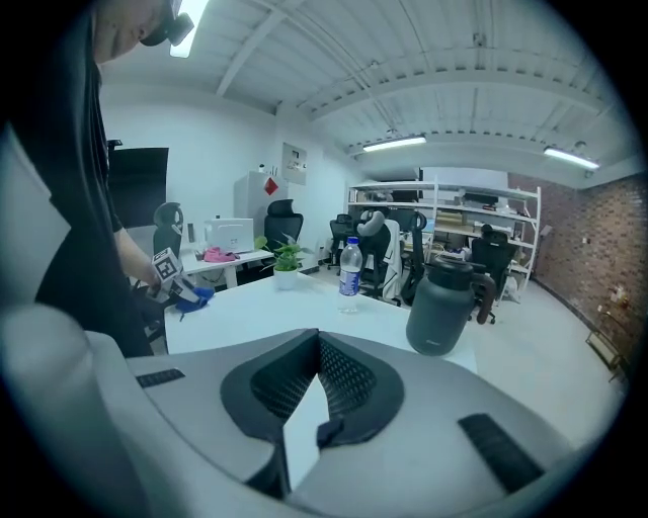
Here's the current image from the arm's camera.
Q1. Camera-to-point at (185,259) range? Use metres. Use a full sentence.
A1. Relative to the camera, the point at (185,259) sits at a depth of 0.88 m.

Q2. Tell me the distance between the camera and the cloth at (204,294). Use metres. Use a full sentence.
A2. From the lens, the cloth at (204,294) is about 0.48 m away.

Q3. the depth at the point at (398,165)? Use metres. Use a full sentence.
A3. The image puts the point at (398,165) at a depth of 3.24 m.

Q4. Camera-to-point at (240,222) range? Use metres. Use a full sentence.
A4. The point at (240,222) lies at roughly 1.05 m from the camera.

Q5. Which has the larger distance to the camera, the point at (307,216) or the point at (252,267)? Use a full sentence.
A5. Comparing the point at (252,267) and the point at (307,216), the more distant object is the point at (307,216).

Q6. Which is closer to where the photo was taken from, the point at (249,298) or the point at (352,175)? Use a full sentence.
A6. Between the point at (249,298) and the point at (352,175), the lens is nearest to the point at (249,298).

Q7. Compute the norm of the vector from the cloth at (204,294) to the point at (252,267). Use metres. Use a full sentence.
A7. The segment joining the cloth at (204,294) and the point at (252,267) has a length of 1.10 m.

